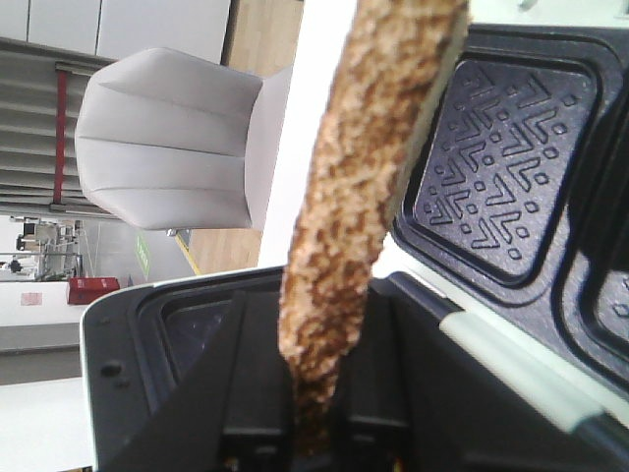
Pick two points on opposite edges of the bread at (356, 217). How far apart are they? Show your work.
Actual size: about 1.5 cm
Edges: (304, 200), (388, 228)
Apparent size = sqrt((388 - 304)^2 + (228 - 200)^2) = 89 px
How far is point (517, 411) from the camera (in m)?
0.075
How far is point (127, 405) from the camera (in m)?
0.181
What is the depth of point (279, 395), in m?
0.079
